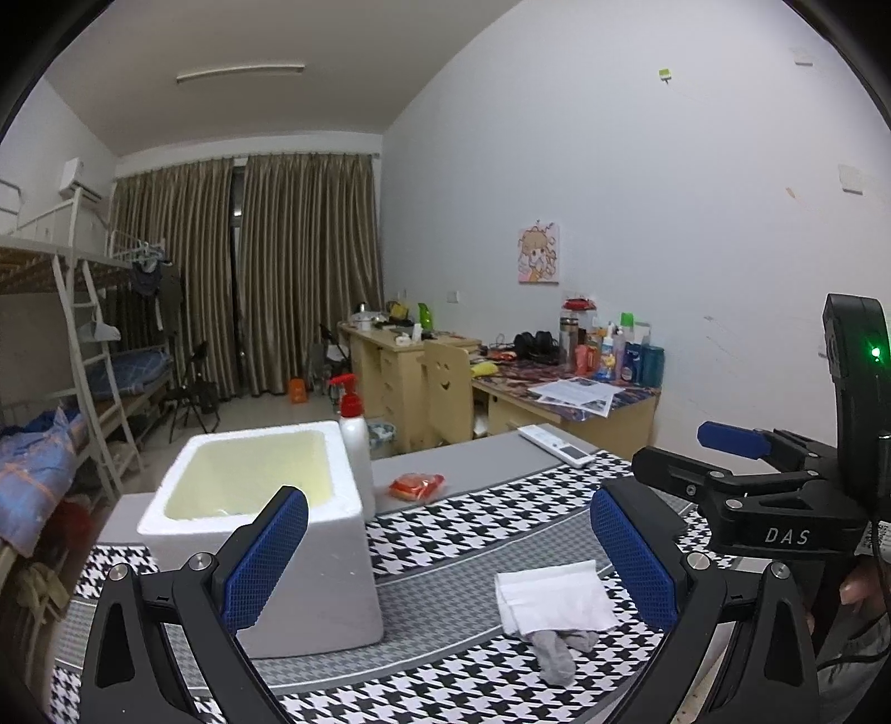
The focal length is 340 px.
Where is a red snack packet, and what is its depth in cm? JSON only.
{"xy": [412, 486], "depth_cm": 49.2}
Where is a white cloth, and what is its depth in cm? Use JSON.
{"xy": [558, 597], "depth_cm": 28.1}
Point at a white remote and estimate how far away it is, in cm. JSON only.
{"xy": [533, 433], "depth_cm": 69.0}
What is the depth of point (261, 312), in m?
3.261
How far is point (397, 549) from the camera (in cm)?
38.5
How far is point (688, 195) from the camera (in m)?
0.859
